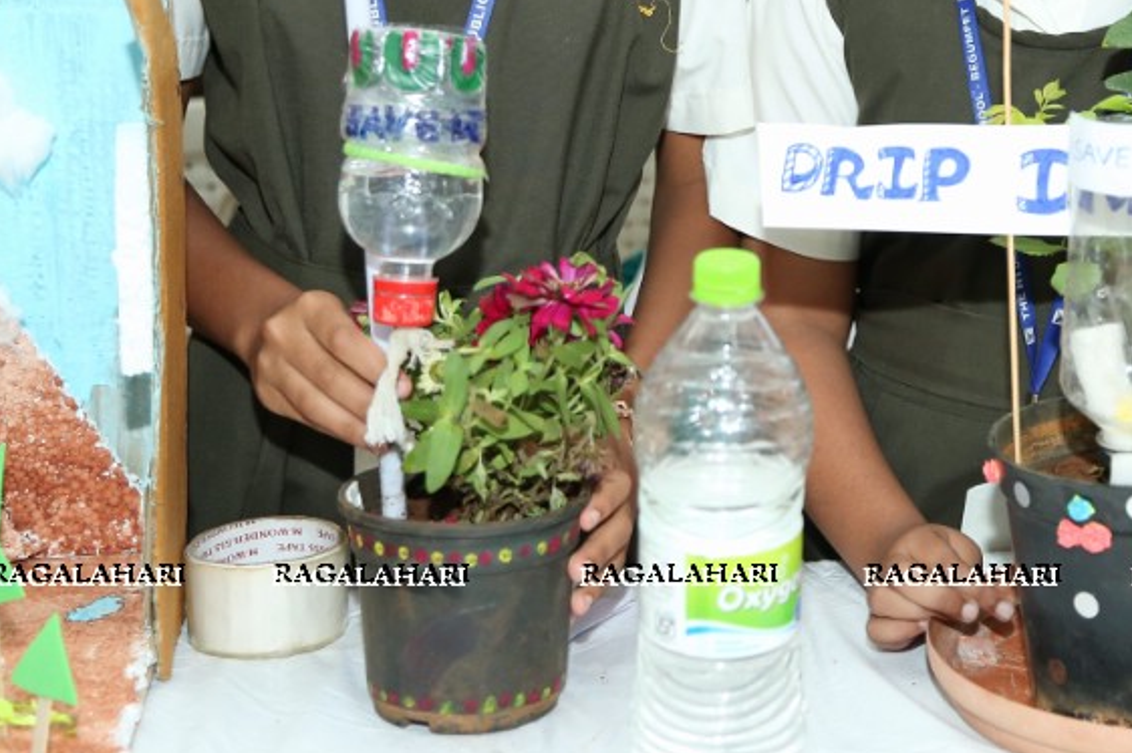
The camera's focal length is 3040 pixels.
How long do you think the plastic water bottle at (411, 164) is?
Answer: About 0.5 feet
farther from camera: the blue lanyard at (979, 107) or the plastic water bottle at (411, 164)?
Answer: The blue lanyard
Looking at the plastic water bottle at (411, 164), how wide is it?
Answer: About 0.2 feet
